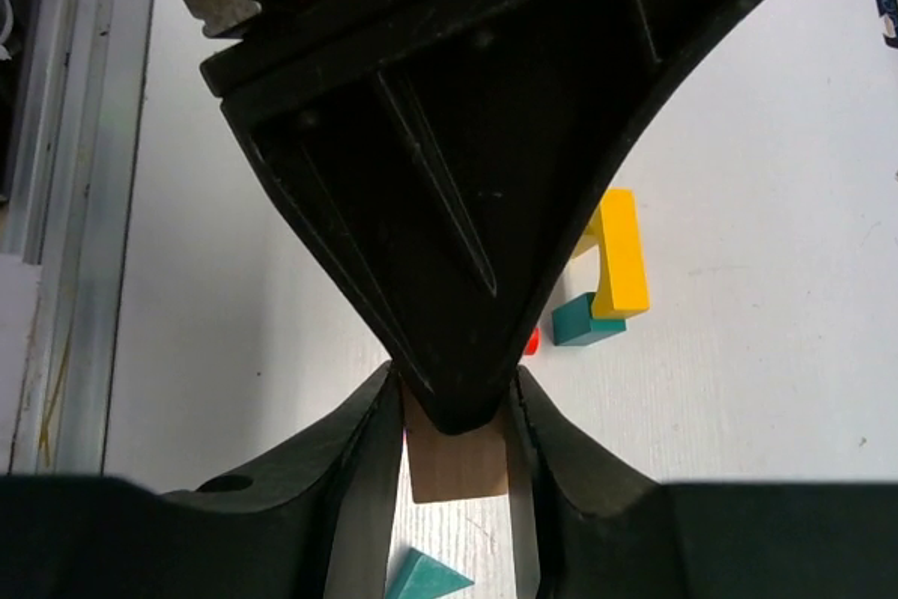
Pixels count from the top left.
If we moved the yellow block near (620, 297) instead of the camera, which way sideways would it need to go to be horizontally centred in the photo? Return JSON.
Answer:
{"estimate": "left"}
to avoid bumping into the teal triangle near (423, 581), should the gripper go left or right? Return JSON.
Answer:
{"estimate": "right"}
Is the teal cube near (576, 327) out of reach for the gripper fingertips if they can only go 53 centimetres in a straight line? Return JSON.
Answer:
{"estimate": false}
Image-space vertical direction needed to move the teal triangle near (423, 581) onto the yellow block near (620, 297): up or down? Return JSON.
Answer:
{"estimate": "up"}
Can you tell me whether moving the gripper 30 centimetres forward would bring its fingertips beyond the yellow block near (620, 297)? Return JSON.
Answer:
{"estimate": true}
